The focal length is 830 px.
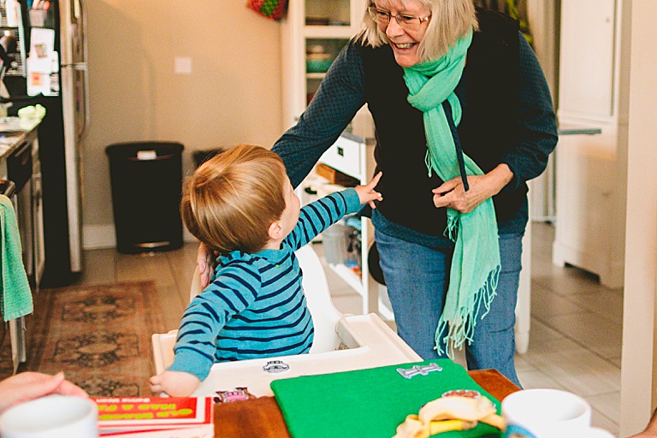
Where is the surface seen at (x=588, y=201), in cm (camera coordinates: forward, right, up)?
(470, 151, 10)

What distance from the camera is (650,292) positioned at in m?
1.94

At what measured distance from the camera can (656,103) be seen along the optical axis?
185 centimetres

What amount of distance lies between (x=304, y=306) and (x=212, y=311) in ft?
0.97

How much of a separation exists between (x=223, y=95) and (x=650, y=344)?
429 centimetres

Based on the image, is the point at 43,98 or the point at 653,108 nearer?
the point at 653,108

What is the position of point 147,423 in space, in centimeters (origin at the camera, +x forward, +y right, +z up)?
(105, -21, -25)

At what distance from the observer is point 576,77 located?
4.85 meters

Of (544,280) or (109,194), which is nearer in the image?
(544,280)

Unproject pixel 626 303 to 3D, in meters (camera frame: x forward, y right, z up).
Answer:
(2.03, 0.74, -0.21)

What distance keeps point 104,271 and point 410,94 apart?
140 inches

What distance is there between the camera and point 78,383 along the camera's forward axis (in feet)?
10.8

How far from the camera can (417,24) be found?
174 centimetres

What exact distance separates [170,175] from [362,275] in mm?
2025

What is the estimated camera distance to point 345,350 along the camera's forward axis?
1.41 meters

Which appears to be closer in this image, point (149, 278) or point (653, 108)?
point (653, 108)

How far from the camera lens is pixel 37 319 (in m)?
4.11

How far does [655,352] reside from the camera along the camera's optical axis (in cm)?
194

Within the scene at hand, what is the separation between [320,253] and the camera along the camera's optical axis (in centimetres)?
534

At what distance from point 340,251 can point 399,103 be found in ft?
7.81

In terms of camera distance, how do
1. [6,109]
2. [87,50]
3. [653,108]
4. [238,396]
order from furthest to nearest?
[87,50] → [6,109] → [653,108] → [238,396]

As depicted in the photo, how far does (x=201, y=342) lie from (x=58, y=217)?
3.74 m

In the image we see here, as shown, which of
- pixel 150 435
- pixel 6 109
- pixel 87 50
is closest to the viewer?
pixel 150 435
